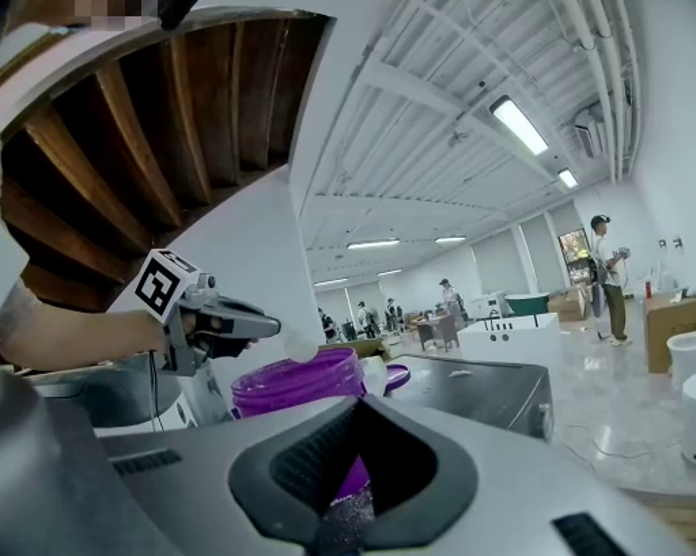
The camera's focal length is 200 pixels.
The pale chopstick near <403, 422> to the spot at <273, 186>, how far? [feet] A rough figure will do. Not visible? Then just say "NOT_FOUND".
NOT_FOUND
which one closer to camera, the tub near <298, 382> or the spot at <449, 408>? Not visible? Then just say "NOT_FOUND".
The tub near <298, 382>
